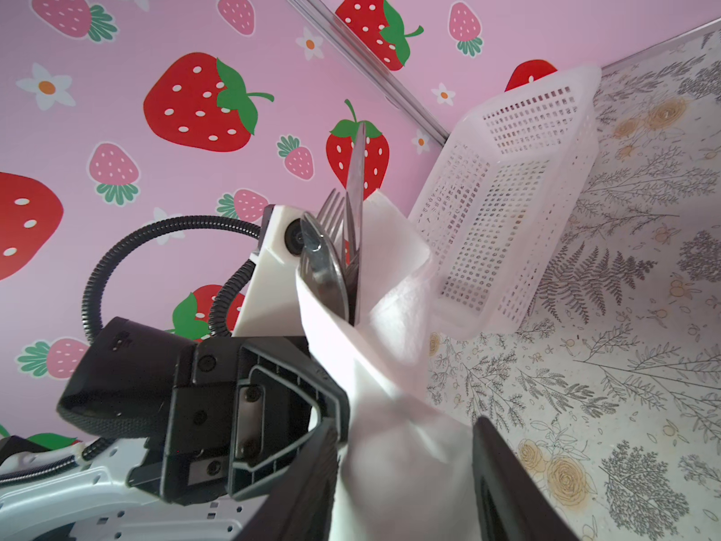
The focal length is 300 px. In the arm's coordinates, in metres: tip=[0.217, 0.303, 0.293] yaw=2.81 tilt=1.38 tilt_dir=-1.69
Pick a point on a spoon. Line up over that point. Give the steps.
Spoon: pixel (324, 267)
Going straight down, the gripper lands at: (678, 529)
Gap right in the image ≈ -0.008 m
Gap up in the image ≈ 0.053 m
Image right, in the arm's axes = (cos(yaw), sin(yaw)) = (cos(2.81), sin(2.81)) = (-0.946, 0.326)
Image up, in the arm's axes = (-sin(yaw), cos(yaw)) = (-0.326, -0.946)
Move = gap right × image right + gap up × image up = -0.008 × (-0.946, 0.326) + 0.053 × (-0.326, -0.946) = (-0.010, -0.053) m
Goal = tip + move = (0.217, 0.303) + (-0.010, -0.053) = (0.207, 0.250) m
Distance to move = √((-0.010)² + (-0.053)²) = 0.054 m
Lined up to begin with (within 0.02 m)? 0.054 ≥ 0.02, so no
